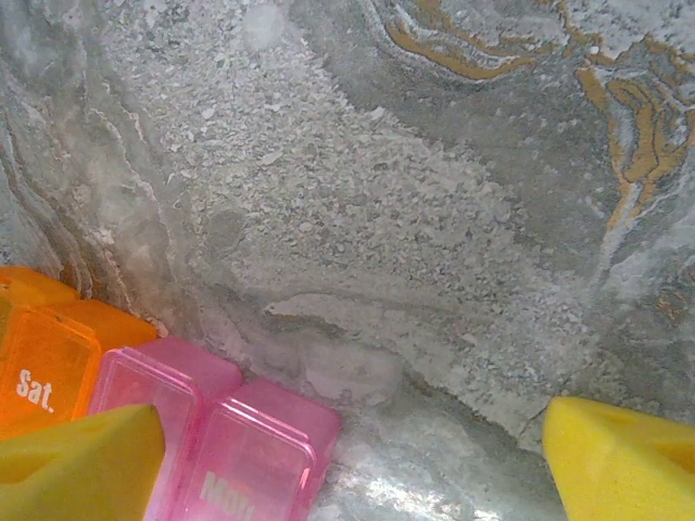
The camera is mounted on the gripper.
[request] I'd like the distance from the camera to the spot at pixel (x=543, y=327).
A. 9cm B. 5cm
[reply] A. 9cm
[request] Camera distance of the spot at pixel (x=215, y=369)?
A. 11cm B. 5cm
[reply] A. 11cm
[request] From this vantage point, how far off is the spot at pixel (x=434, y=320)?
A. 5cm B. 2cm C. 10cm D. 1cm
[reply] C. 10cm
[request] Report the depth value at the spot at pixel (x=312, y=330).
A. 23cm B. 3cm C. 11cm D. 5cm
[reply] C. 11cm
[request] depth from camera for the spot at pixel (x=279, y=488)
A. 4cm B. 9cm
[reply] B. 9cm
